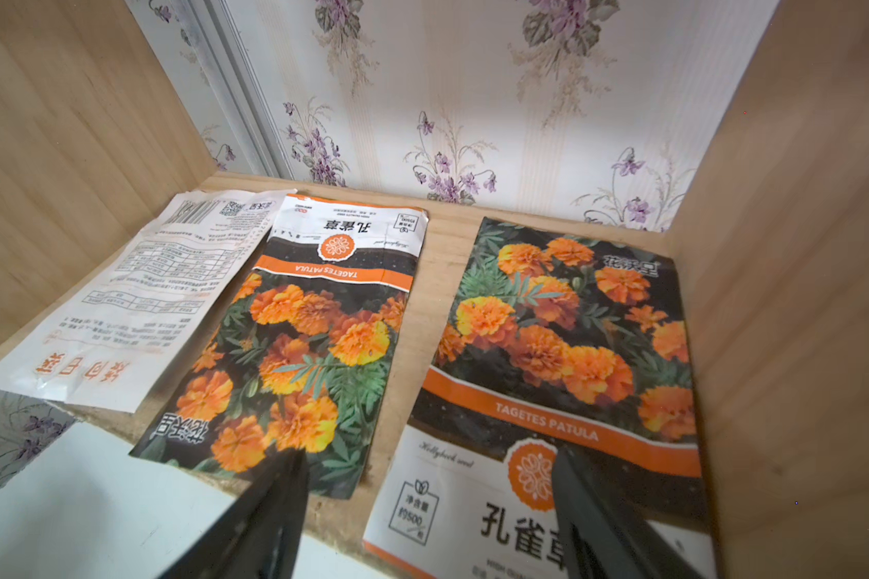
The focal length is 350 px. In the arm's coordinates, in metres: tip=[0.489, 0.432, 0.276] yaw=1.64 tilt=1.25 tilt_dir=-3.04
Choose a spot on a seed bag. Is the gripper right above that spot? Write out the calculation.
Seed bag: at (566, 347)
Where the gripper would land: (439, 513)
Gap right in the picture ≈ 0.062 m
Gap up in the picture ≈ 0.062 m
Picture right, in the arm's axes = (cos(yaw), sin(yaw)) = (cos(1.64), sin(1.64)) = (-0.069, 0.998)
Picture up, in the arm's axes = (-sin(yaw), cos(yaw)) = (-0.998, -0.069)
Move = gap right * picture right + gap up * picture up = 0.062 * (-0.069, 0.998) + 0.062 * (-0.998, -0.069) = (-0.066, 0.058) m
Target = tip + move = (0.489, 0.432) + (-0.066, 0.058) = (0.423, 0.490) m
Distance to move = sqrt((-0.066)^2 + 0.058^2) = 0.088 m
Lined up (within 0.02 m)? 0.088 >= 0.02, so no
